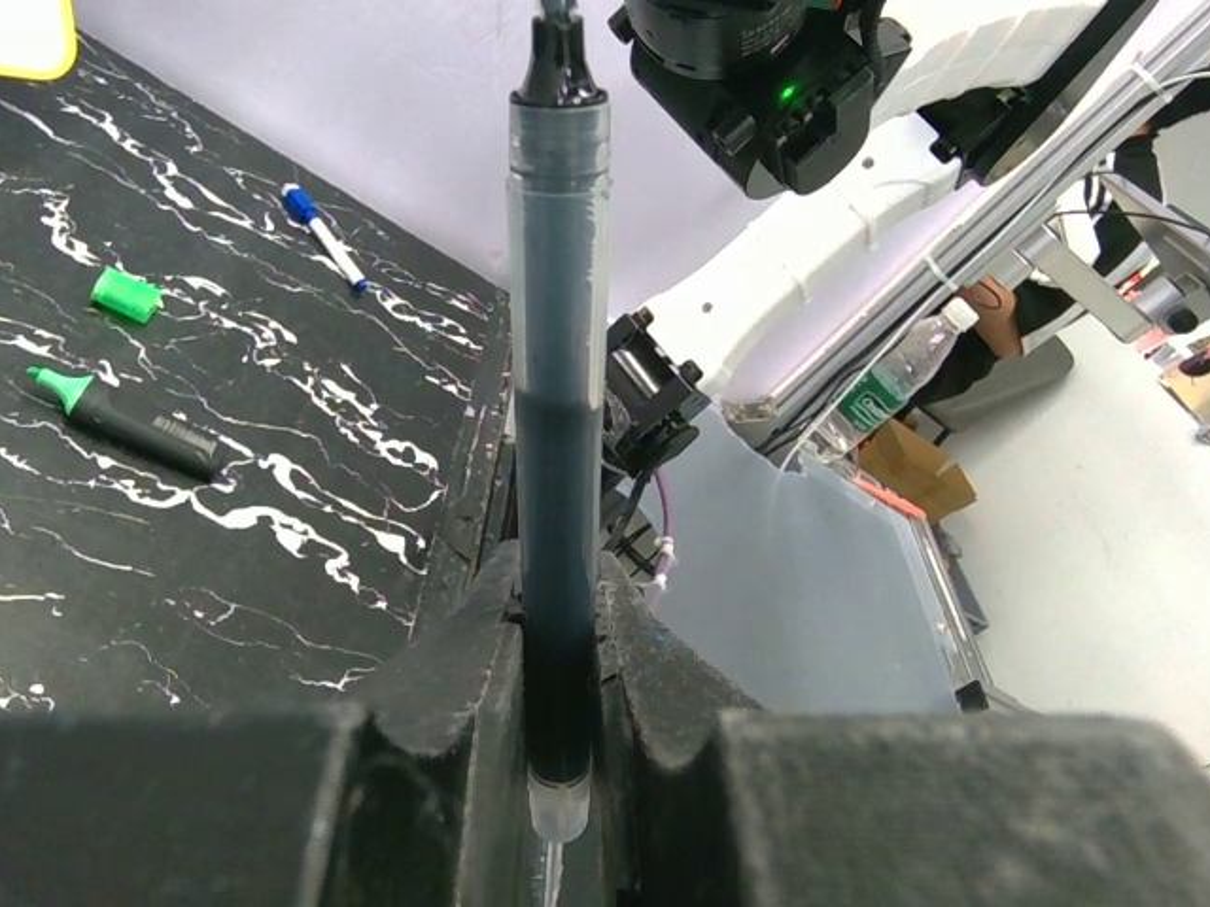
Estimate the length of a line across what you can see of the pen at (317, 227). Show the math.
True size ≈ 10.5 cm
Endpoints: (284, 188), (368, 286)
Size in pixels = √((368 - 284)² + (286 - 188)²) = 129 px
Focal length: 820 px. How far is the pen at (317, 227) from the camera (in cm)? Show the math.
Depth = focal length · true size / size in pixels = 820 · 10.5 / 129 = 66.7 cm
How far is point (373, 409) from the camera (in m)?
0.55
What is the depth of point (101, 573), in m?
0.36
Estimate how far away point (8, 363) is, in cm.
40.5
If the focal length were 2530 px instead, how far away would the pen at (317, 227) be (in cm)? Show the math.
Depth = focal length · true size / size in pixels = 2530 · 10.5 / 129 = 205.9 cm
